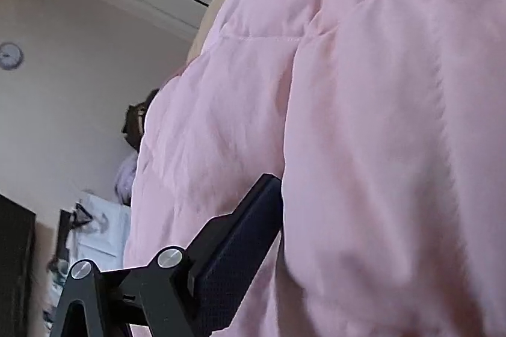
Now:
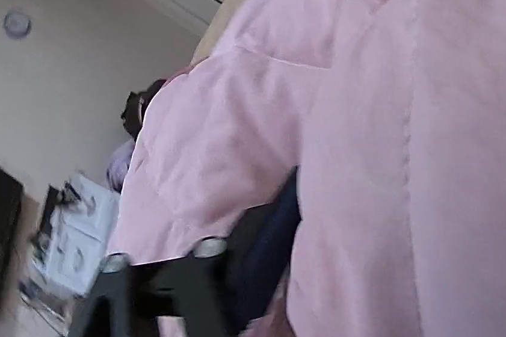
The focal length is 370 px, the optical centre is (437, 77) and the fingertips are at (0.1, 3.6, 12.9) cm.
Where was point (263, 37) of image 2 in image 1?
[238, 21]
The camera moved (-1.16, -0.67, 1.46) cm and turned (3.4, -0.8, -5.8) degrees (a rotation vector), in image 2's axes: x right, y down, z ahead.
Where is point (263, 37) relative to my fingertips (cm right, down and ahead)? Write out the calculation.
Same point in image 1: (238, 21)
Lens distortion: noticeable, but triangulation still works here
Without the rotation = (238, 21) rotated by (-3.4, 0.8, 5.8) degrees = (252, 24)
Disparity in y = 24 − 37 = -13 px
Pixels from centre = 24 − 77 = -53 px
Depth = (focal length × move down − pixels from centre × move ahead) ÷ disparity = (370 × (-0.67) − (-53) × 1.46) ÷ (-13) = (-247.9 − (-77.38)) ÷ (-13) = -170.52 ÷ (-13) = 13.1 cm
Right of the camera ≈ -6.7 cm
Down from the camera ≈ -1.6 cm
Offset = (right, down, depth) − fingertips = (-6.7, -1.6, 13.1) − (0.1, 3.6, 12.9) = (-6.8, -5.2, 0.2) cm
Is that point where the fingertips would close? no
